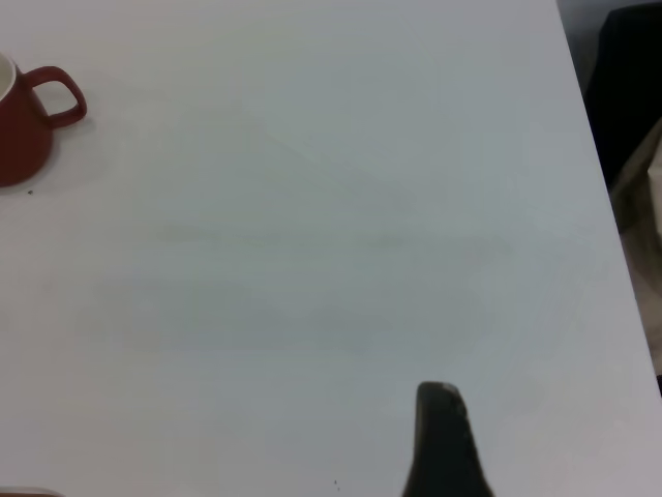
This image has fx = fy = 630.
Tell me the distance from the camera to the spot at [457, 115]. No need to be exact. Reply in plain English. Maybe 612 millimeters.
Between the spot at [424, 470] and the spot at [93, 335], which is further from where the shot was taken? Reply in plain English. My answer is the spot at [93, 335].
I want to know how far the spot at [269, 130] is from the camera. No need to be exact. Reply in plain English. It's 591 millimeters away.
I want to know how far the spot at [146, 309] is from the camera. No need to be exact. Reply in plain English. Roughly 495 millimeters from the viewpoint.
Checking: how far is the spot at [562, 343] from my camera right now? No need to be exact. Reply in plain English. I'd estimate 499 millimeters.
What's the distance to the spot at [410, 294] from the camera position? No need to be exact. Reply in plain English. 513 millimeters or so.
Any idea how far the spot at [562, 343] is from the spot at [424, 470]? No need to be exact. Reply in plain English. About 443 millimeters apart.
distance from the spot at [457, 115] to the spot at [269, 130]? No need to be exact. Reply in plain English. ~183 millimeters
